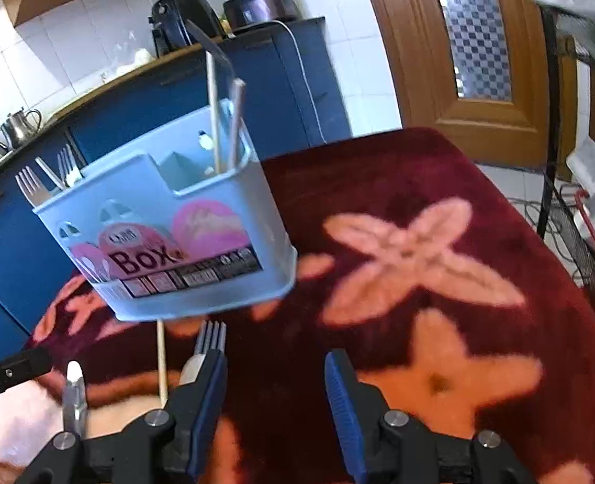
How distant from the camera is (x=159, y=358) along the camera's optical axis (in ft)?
0.69

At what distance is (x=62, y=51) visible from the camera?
0.84m

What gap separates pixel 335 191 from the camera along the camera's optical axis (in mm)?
345

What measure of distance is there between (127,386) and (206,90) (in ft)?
3.00

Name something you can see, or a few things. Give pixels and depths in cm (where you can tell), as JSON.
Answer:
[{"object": "fork", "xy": [208, 340], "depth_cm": 20.4}, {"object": "wooden door", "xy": [472, 29]}]

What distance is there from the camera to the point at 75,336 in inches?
10.89

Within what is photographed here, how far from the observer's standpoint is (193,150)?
235 millimetres

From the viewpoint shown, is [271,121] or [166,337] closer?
[166,337]

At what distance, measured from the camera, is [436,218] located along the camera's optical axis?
0.862 ft

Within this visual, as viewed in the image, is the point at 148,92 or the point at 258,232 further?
the point at 148,92

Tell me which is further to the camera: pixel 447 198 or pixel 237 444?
pixel 447 198

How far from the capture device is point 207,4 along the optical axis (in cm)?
98.3

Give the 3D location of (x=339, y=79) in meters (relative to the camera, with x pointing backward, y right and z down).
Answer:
(-1.472, 0.220, -0.822)

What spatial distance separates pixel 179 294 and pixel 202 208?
0.281 ft

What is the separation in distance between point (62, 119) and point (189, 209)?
25.12 inches

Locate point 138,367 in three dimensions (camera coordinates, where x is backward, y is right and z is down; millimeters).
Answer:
(-212, -122, 95)

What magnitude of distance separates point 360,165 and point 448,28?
45.71 inches

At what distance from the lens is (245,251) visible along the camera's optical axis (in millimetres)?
221
